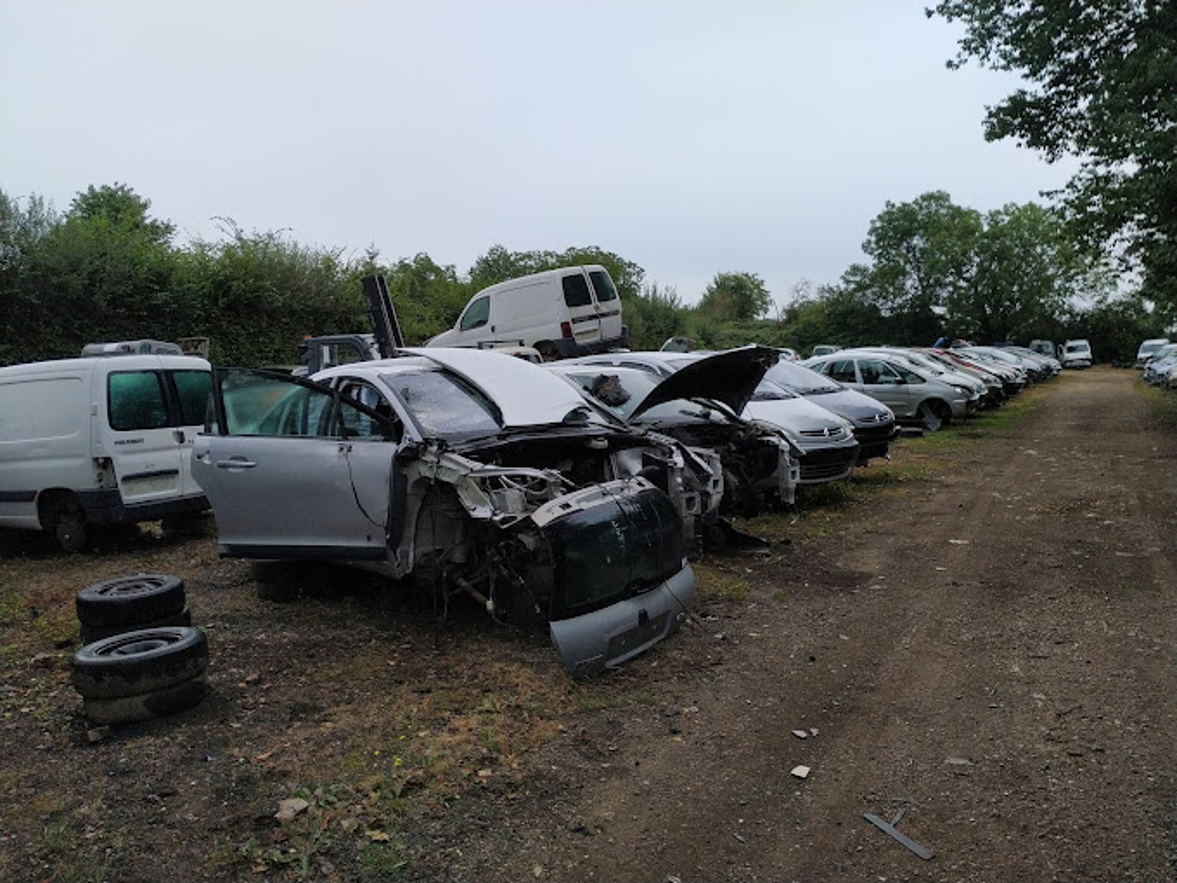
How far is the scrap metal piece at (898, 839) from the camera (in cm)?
324.0
